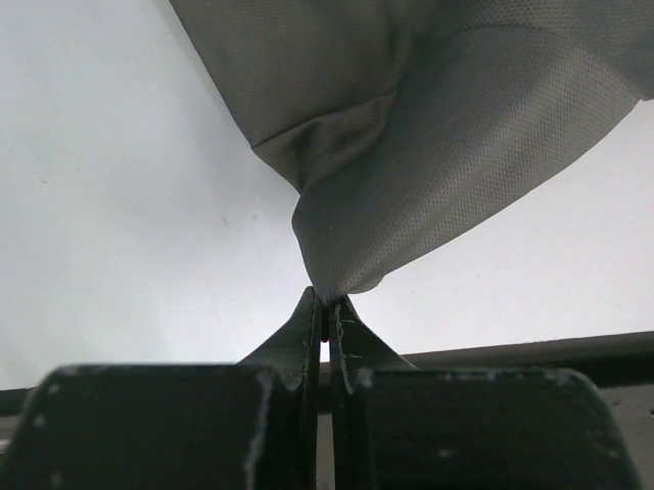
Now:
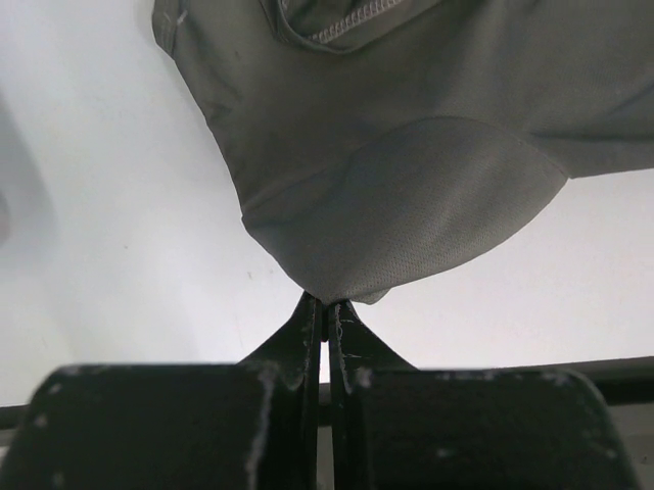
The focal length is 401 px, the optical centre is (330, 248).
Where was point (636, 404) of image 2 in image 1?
out of view
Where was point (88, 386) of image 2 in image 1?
on the gripper
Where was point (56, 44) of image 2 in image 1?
out of view
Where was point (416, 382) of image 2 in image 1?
on the gripper
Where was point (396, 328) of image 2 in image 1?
[422, 293]
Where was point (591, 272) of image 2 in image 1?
out of view
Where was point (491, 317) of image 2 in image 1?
[542, 279]
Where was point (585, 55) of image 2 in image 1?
out of view
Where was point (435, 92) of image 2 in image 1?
out of view
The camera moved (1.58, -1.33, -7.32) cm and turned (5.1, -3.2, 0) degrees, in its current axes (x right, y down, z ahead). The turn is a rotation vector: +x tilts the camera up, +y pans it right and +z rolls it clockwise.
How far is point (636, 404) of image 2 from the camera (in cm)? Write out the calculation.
Match in image 1: out of view, so can't triangulate
Depth by eye ≈ 31.1 cm
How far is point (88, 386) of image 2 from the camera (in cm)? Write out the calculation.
Match in image 1: it moves with the camera, so can't triangulate
Depth by eye ≈ 3.4 cm
